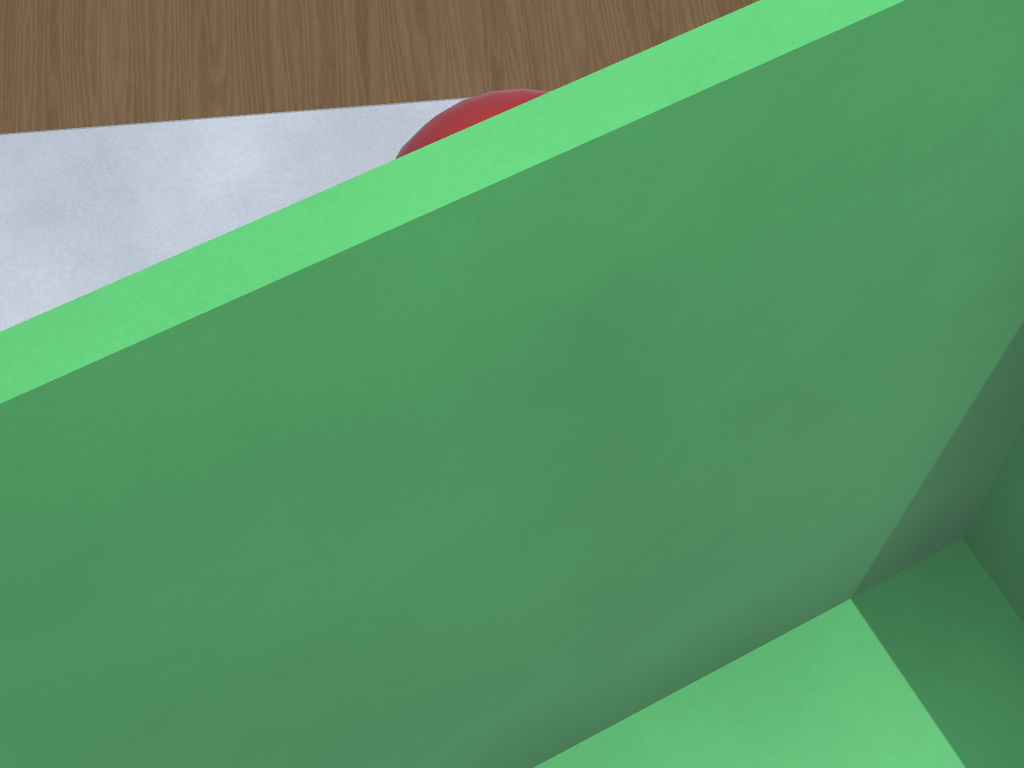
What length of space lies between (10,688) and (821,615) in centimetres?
21.5

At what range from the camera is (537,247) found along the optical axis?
0.22 metres

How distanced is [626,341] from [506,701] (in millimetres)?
119

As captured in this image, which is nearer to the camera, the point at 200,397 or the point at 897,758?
the point at 200,397

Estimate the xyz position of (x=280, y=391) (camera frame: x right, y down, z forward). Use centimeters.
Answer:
(-2.6, 0.1, 21.7)

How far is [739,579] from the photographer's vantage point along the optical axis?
36.3cm

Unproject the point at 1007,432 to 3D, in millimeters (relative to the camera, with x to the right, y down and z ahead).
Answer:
(97, 10, 373)

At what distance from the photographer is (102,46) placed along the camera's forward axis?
53.48 inches

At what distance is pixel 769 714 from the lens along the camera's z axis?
402 millimetres

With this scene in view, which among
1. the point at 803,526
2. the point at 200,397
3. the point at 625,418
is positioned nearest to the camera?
the point at 200,397

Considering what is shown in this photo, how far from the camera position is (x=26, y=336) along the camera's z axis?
0.19 m

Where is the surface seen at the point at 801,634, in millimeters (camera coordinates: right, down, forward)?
(62, 54, 411)

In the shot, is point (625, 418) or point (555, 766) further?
point (555, 766)

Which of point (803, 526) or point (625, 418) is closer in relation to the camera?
point (625, 418)

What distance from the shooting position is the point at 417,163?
0.20 meters

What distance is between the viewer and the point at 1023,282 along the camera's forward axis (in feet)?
1.02

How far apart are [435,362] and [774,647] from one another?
20.0cm

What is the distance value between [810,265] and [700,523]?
7.5cm

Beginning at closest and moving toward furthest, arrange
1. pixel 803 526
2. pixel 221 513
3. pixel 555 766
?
pixel 221 513, pixel 803 526, pixel 555 766

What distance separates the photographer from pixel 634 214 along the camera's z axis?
0.23m

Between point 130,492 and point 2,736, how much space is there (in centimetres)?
5.5

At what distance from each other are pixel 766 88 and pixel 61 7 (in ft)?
4.05

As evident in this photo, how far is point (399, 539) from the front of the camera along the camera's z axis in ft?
0.88
